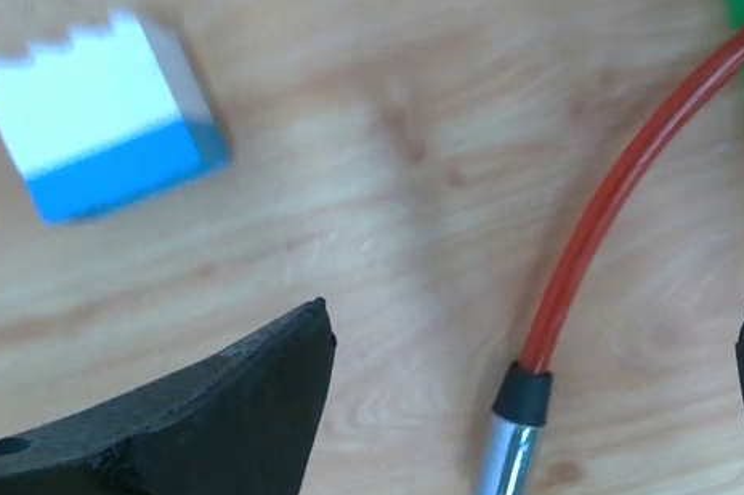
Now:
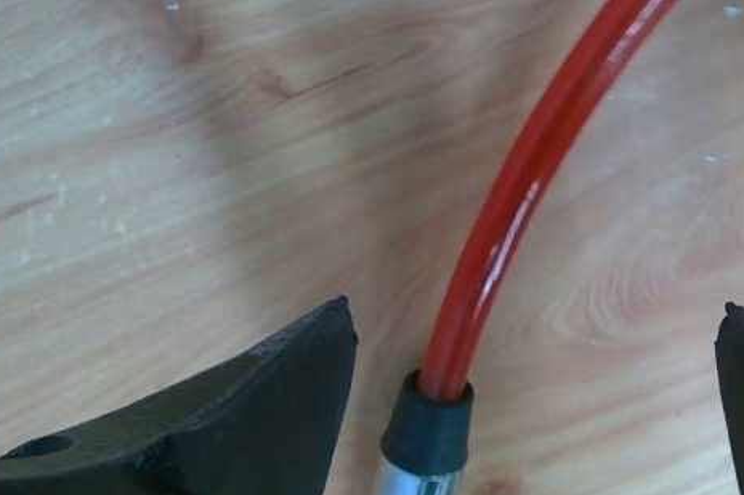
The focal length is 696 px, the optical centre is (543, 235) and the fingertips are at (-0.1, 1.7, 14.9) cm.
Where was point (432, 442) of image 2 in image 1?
[522, 401]
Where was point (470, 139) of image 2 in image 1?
[558, 215]
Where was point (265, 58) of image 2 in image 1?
[451, 164]
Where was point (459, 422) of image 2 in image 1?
[541, 390]
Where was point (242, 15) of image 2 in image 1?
[445, 141]
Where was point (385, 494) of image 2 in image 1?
[489, 440]
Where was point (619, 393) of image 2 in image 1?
[656, 402]
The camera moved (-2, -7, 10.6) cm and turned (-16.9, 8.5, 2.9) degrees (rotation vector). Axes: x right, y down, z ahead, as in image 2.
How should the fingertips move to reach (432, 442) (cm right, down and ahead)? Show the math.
Match in image 1: (522, 401)
Lens distortion: small
Without the rotation = (522, 401) rotated by (16.9, -8.5, -2.9) degrees = (422, 197)
Shift in y = 197 - 442 = -245 px
Pixels from centre = 197 - 235 = -38 px
Depth = (focal length * move down - pixels from centre * move ahead) / shift = (696 * (-7) - (-38) * 10.6) / (-245) = (-4872 - (-402.8)) / (-245) = -4469.2 / (-245) = 18.2 cm
Right of the camera = (x - centre x) * depth / focal length = (432 - 543) * 18.2 / 696 = -2.9 cm
Down from the camera = (y - centre y) * depth / focal length = (442 - 235) * 18.2 / 696 = 5.4 cm
Offset = (right, down, depth) - fingertips = (-2.9, 5.4, 18.2) - (-0.1, 1.7, 14.9) = (-2.8, 3.7, 3.3) cm
Would the fingertips close on that exact spot? no
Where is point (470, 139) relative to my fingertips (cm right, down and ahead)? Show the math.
Match in image 1: (558, 215)
Lens distortion: small
Without the rotation = (558, 215) rotated by (16.9, -8.5, -2.9) degrees = (445, 2)
Shift in y = 2 - 139 = -137 px
Pixels from centre = 2 - 235 = -233 px
Depth = (focal length * move down - pixels from centre * move ahead) / shift = (696 * (-7) - (-233) * 10.6) / (-137) = (-4872 - (-2469.8)) / (-137) = -2402.2 / (-137) = 17.5 cm
Right of the camera = (x - centre x) * depth / focal length = (470 - 543) * 17.5 / 696 = -1.8 cm
Down from the camera = (y - centre y) * depth / focal length = (139 - 235) * 17.5 / 696 = -2.4 cm
Offset = (right, down, depth) - fingertips = (-1.8, -2.4, 17.5) - (-0.1, 1.7, 14.9) = (-1.7, -4.1, 2.6) cm
Would the fingertips close on that exact spot? no
